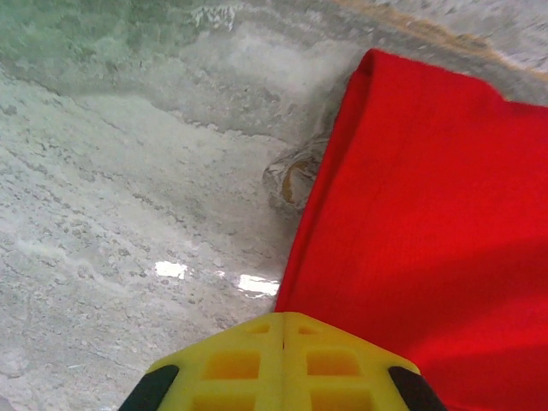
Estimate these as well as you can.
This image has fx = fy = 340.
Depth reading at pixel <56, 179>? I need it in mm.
107 millimeters
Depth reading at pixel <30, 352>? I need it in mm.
129 millimeters
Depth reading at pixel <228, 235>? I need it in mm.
116 millimeters
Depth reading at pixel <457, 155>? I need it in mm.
103 millimeters
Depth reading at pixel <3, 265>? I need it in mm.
117 millimeters
